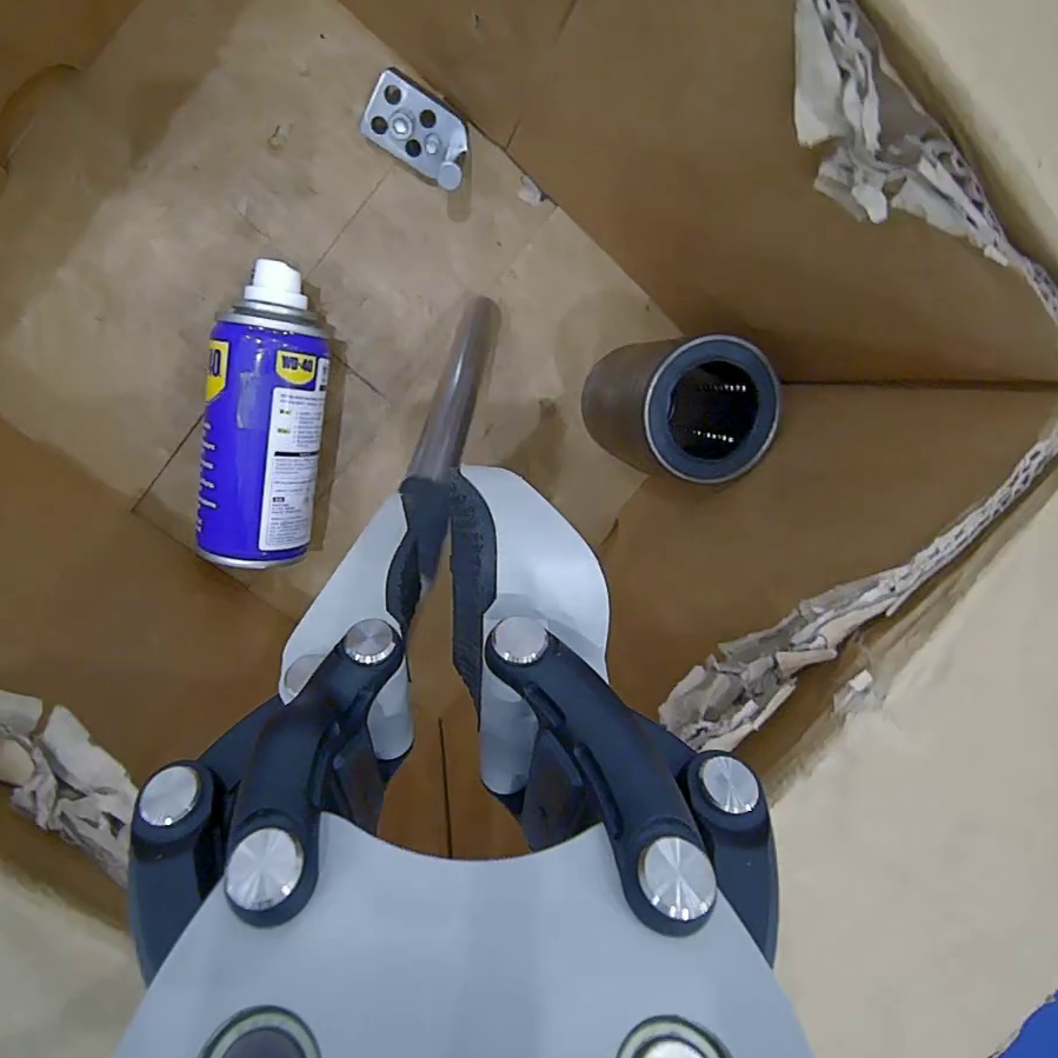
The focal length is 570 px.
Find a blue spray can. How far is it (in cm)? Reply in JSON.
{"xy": [271, 356], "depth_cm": 20.6}
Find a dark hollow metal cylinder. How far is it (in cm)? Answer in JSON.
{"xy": [694, 412], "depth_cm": 23.5}
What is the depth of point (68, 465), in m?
0.239
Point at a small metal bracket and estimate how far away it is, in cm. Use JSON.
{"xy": [407, 122], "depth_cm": 21.2}
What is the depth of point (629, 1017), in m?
0.059
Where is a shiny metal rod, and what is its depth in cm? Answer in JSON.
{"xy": [480, 321], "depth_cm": 24.0}
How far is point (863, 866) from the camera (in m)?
0.130
